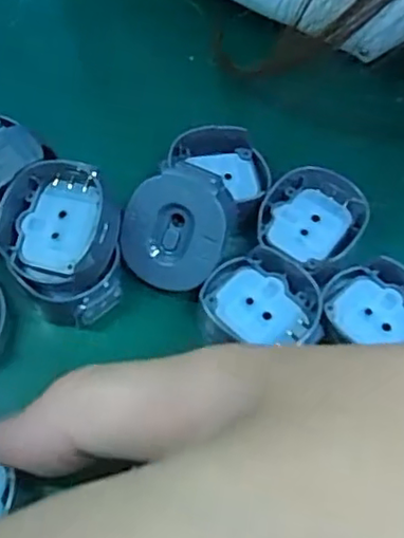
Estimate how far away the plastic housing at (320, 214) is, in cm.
16.8
